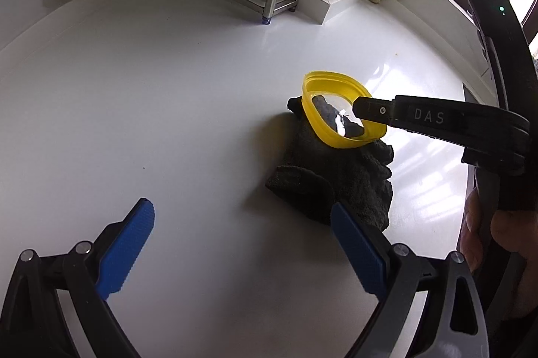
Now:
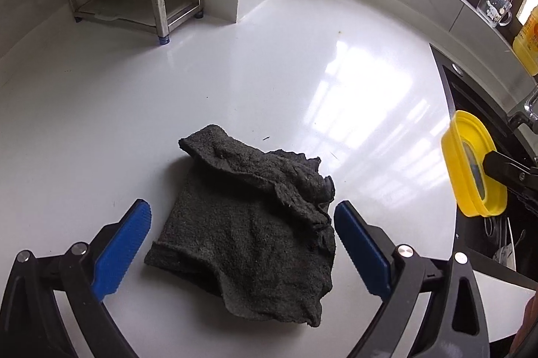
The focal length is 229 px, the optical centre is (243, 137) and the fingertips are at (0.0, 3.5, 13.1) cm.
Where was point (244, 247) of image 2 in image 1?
[343, 178]
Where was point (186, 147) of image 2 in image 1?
[294, 106]
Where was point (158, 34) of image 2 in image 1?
[263, 14]
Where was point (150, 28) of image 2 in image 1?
[257, 7]
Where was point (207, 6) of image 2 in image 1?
[300, 4]
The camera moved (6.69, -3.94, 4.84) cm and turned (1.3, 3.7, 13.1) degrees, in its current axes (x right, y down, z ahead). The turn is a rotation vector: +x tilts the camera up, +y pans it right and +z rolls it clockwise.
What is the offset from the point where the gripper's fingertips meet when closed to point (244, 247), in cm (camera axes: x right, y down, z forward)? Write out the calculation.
Match in image 1: (343, 178)
Lens distortion: too large to triangulate
Depth ≈ 10.7 cm
Right of the camera ≈ 0.1 cm
Down from the camera ≈ 5.6 cm
Offset = (right, down, depth) − fingertips = (0.1, 5.6, 10.7) − (0.0, 3.5, 13.1) = (0.1, 2.1, -2.4) cm
Between the fingers? maybe
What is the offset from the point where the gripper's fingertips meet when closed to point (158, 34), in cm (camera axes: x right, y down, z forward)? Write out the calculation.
Match in image 1: (263, 14)
Lens distortion: too large to triangulate
Depth ≈ 22.4 cm
Right of the camera ≈ -9.5 cm
Down from the camera ≈ -11.5 cm
Offset = (right, down, depth) − fingertips = (-9.5, -11.5, 22.4) − (0.0, 3.5, 13.1) = (-9.5, -15.0, 9.3) cm
Between the fingers? no
